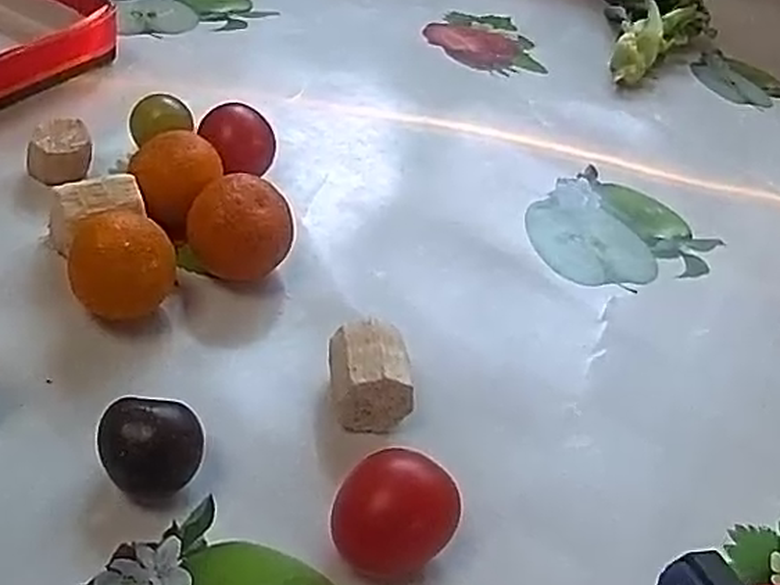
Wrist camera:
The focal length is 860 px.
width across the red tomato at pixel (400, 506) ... 3.4 centimeters
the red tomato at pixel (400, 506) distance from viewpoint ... 20.8 centimeters
